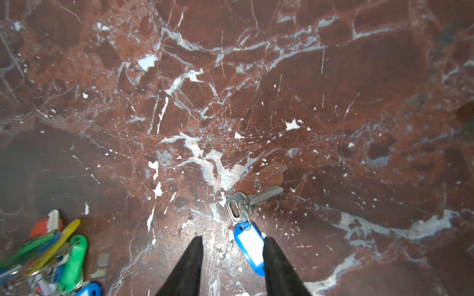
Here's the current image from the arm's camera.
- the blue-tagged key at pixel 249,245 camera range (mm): 153
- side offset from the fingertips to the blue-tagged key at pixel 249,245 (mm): right 19
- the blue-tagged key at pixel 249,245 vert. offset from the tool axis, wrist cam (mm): down 55
